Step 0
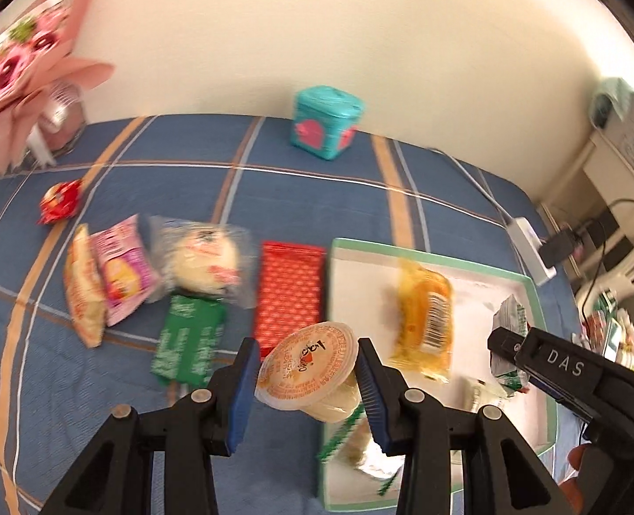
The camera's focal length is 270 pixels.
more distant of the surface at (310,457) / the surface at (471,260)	the surface at (471,260)
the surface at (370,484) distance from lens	158 mm
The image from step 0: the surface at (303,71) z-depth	355 mm
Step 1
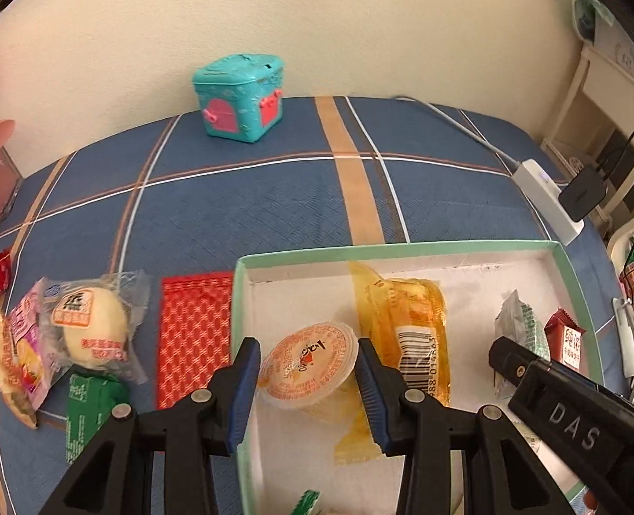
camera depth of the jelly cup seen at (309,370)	98 mm
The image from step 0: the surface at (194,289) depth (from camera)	197 mm
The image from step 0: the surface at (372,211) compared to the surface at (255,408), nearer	the surface at (255,408)
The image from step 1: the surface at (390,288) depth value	130 mm
